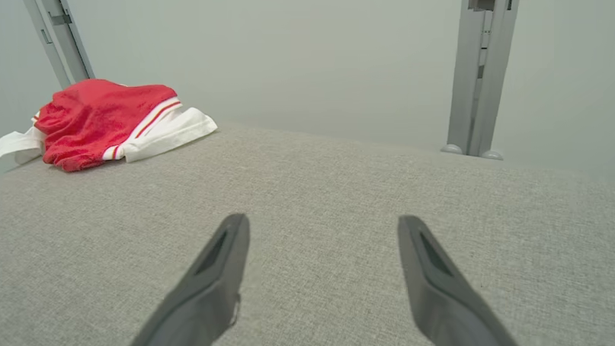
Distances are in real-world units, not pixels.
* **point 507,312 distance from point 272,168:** 25.2 cm
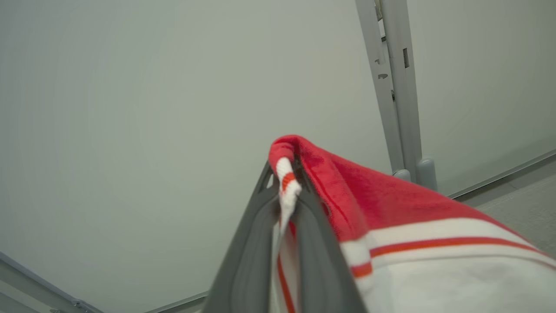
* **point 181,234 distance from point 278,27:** 51.7 cm
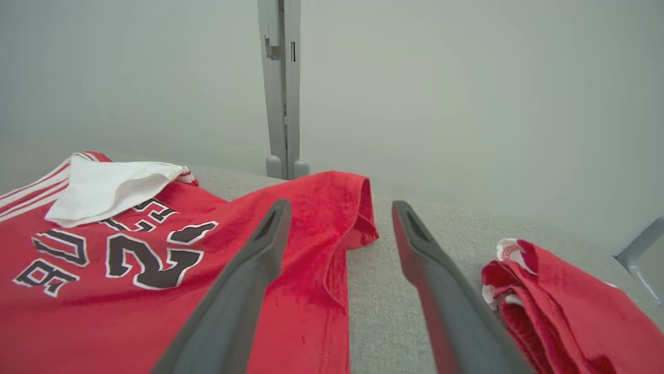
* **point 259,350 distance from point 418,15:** 53.1 cm
